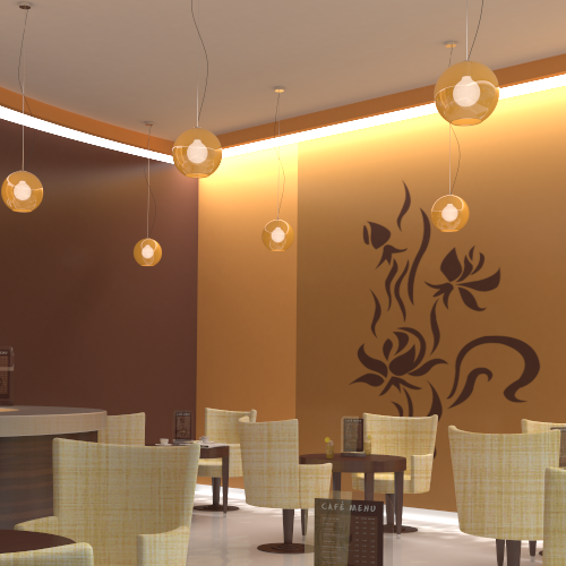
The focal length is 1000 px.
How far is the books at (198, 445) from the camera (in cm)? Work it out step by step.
Opposite edges: (173, 442), (229, 447)
True size ≈ 51.7 cm
Size in pixels = √((229 - 173)² + (447 - 442)²) = 56 px
Distance = focal length · true size / size in pixels = 1000 · 51.7 / 56 = 923.2 cm
